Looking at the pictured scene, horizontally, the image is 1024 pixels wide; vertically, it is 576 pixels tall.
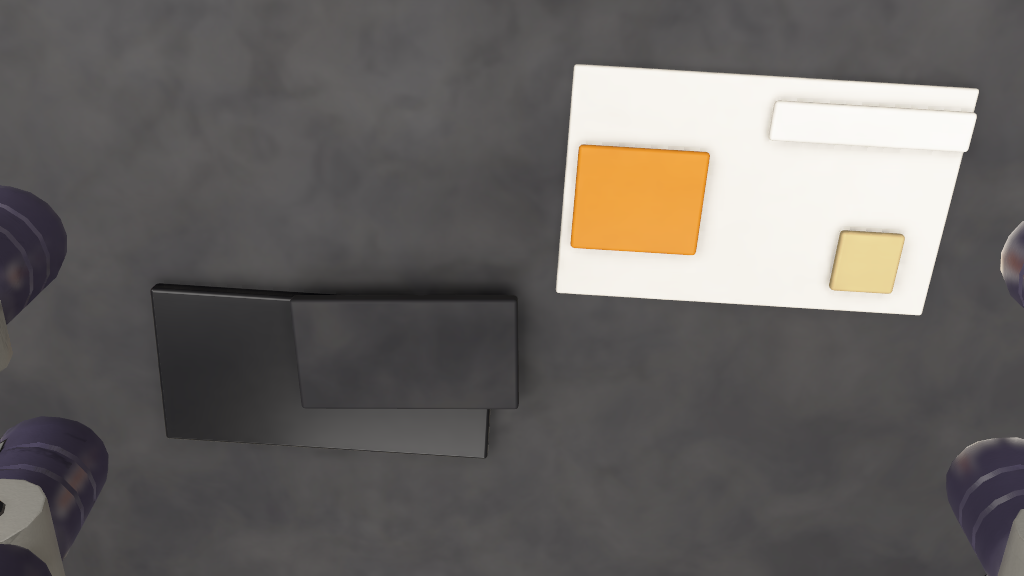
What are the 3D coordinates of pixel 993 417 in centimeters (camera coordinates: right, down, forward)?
(24.9, 6.7, 44.0)

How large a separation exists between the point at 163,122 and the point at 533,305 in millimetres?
194

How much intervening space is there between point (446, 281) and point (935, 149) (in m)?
0.234

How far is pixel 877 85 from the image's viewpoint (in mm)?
377

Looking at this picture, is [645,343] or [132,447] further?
[132,447]

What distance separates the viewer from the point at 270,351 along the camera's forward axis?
427mm

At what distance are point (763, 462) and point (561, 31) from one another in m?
0.248

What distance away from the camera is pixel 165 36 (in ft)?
1.246

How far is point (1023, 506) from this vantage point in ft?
0.602

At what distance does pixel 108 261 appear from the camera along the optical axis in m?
0.421

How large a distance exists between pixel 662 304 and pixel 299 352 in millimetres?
180

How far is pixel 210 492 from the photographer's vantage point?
1.544 feet

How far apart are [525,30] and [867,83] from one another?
153mm

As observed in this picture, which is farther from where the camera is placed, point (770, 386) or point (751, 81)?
point (770, 386)

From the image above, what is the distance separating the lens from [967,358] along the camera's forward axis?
428mm

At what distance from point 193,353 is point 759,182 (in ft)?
0.948

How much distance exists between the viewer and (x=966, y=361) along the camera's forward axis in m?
0.429

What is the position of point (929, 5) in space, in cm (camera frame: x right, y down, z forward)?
(18.0, -12.2, 36.6)

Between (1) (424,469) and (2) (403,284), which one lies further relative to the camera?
(1) (424,469)

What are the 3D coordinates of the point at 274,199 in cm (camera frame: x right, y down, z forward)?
(-11.3, -4.2, 40.7)

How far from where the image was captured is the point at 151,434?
458 millimetres

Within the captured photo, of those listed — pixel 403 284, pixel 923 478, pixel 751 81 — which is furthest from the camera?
pixel 923 478

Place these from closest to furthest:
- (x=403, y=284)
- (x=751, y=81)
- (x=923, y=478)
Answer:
1. (x=751, y=81)
2. (x=403, y=284)
3. (x=923, y=478)
